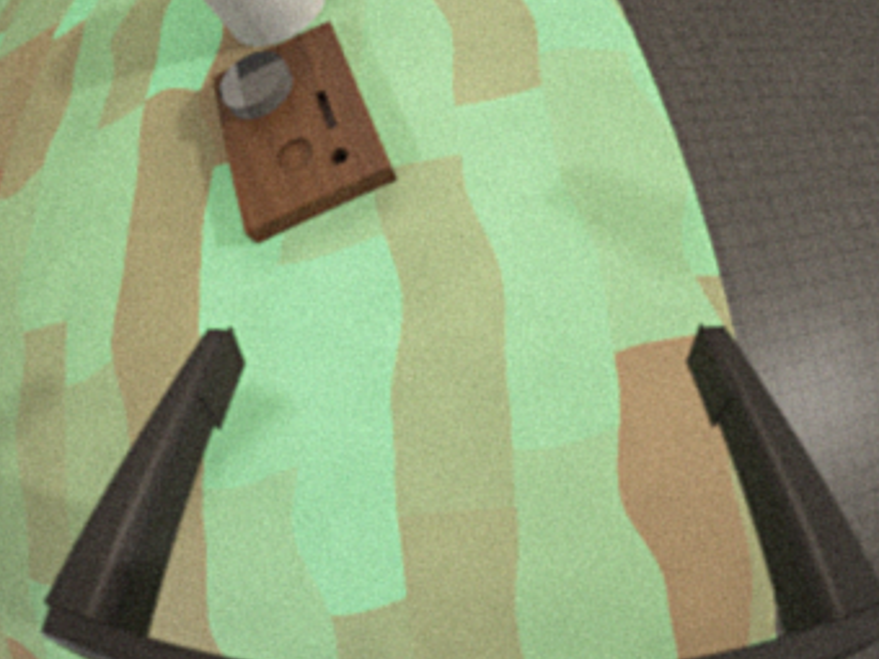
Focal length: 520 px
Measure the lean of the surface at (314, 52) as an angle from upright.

90 degrees

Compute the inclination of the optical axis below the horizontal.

76 degrees

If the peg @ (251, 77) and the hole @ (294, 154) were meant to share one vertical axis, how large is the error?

5.0 cm

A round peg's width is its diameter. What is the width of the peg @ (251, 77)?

3.6 cm

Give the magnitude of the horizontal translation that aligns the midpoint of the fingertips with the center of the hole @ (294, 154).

13.2 cm

